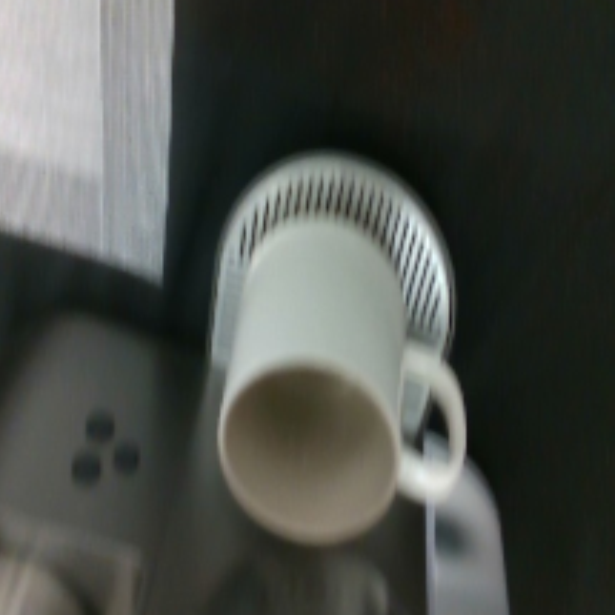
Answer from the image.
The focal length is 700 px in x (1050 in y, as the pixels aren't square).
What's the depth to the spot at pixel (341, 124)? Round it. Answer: Estimated at 0.40 meters.
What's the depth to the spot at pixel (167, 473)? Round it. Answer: Estimated at 0.41 meters.
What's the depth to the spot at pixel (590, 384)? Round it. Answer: Estimated at 0.46 meters.
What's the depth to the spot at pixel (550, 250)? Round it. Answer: Estimated at 0.42 meters.
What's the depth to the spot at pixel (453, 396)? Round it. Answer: Estimated at 0.40 meters.
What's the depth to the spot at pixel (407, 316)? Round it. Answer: Estimated at 0.42 meters.
